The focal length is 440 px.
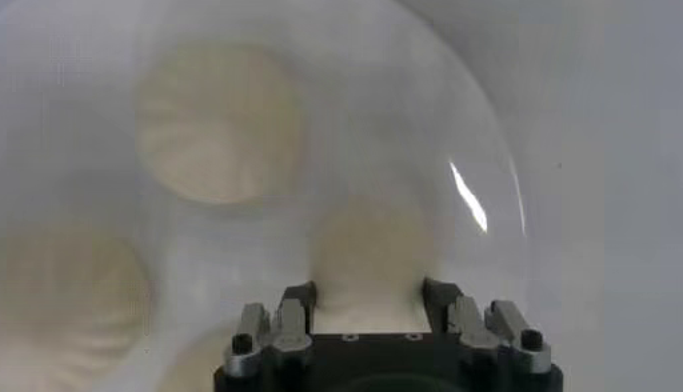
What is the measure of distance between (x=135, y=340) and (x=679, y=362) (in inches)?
14.65

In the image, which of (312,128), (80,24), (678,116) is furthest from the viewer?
(678,116)

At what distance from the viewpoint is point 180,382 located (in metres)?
0.231

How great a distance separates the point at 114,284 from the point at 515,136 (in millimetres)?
241

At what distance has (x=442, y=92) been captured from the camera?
242 mm

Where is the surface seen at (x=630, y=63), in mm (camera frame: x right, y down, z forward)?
(195, -90, 289)

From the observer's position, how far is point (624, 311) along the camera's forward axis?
0.303 meters

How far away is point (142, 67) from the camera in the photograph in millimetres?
209

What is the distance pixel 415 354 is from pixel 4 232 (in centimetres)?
19.0

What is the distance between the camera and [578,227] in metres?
0.288

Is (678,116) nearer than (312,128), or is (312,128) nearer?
(312,128)

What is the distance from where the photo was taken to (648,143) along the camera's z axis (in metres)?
0.297

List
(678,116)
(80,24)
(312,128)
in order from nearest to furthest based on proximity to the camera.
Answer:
(80,24) → (312,128) → (678,116)

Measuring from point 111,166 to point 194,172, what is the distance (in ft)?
0.125

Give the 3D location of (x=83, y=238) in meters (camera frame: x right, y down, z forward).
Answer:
(-0.124, 0.020, 0.213)

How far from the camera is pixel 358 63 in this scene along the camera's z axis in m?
0.234

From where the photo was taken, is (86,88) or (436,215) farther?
(436,215)

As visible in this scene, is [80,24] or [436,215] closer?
[80,24]

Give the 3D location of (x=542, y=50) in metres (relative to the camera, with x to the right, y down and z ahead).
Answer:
(0.127, -0.092, 0.273)

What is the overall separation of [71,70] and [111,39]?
0.023 m

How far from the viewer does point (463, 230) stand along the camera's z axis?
25.7 cm

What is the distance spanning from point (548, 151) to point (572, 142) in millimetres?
20

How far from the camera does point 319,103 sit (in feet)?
0.772
